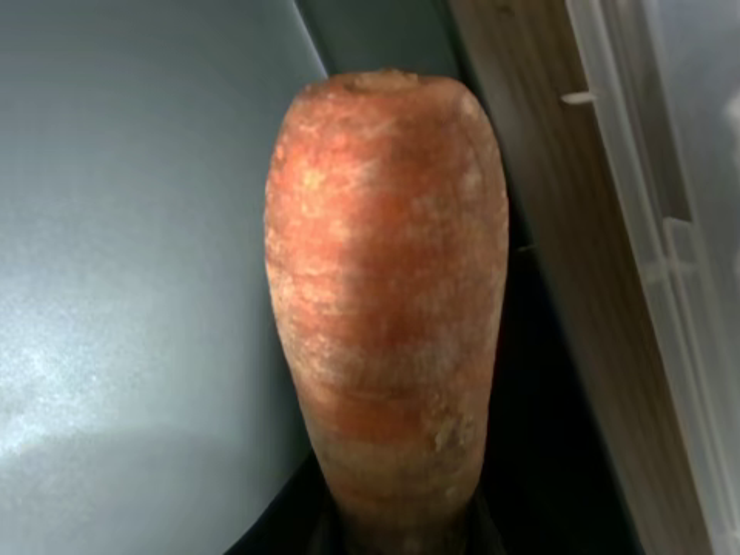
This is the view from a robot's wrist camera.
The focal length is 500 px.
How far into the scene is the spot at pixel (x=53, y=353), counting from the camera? 9.8 centimetres.
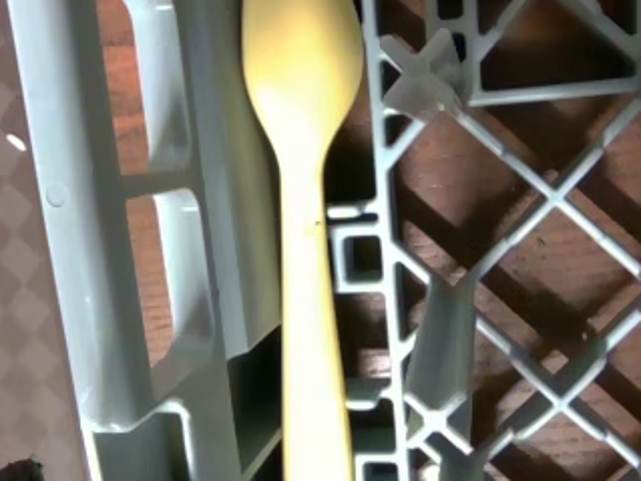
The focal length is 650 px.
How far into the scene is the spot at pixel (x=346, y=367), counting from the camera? 20.1 centimetres.
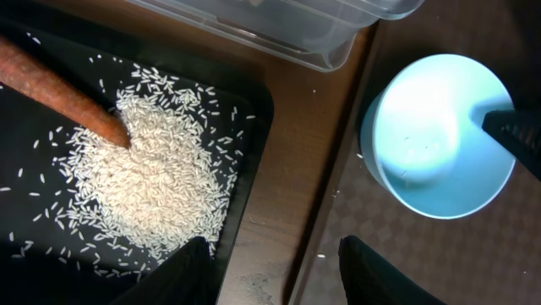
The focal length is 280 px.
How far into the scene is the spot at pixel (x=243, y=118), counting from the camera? 22.5 centimetres.
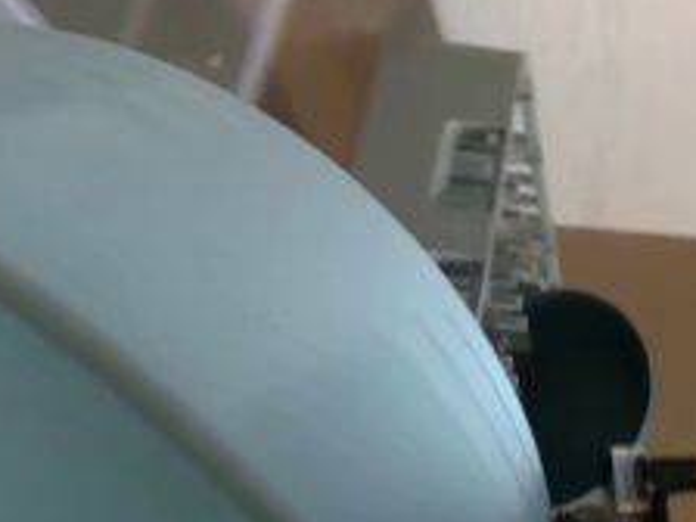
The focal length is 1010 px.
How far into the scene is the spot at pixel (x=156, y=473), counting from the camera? 12.2 centimetres.
